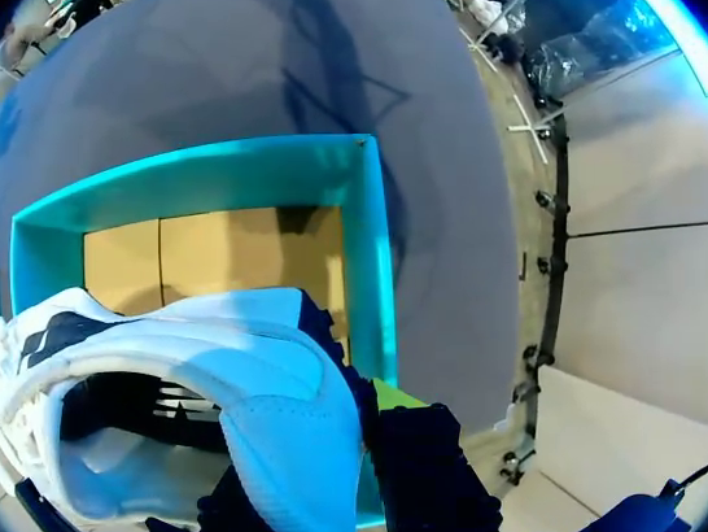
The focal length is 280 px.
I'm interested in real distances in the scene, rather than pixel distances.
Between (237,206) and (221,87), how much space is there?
0.18m

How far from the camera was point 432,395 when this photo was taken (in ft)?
1.01

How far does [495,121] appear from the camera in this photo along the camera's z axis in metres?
1.23

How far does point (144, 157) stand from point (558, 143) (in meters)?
1.97

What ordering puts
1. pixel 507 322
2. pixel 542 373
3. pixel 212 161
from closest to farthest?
1. pixel 212 161
2. pixel 507 322
3. pixel 542 373

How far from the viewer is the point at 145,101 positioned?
0.26 meters

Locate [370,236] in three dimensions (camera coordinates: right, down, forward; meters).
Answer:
(0.010, -0.018, 0.167)

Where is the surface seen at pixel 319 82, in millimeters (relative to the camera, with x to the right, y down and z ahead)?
(-43, -237, 295)

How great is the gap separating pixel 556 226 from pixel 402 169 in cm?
146.6

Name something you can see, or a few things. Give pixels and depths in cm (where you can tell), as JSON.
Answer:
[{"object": "shoebox", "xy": [371, 243], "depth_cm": 16.7}, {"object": "shoe", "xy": [196, 386]}]

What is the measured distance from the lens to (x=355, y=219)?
0.21 meters

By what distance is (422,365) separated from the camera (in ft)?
1.01

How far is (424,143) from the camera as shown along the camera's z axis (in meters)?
0.31

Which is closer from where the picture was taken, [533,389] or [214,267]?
[214,267]

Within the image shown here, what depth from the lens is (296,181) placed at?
212 millimetres

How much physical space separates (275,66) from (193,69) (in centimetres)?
12.6

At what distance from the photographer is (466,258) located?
0.32m

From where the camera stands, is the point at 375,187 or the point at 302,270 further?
the point at 302,270
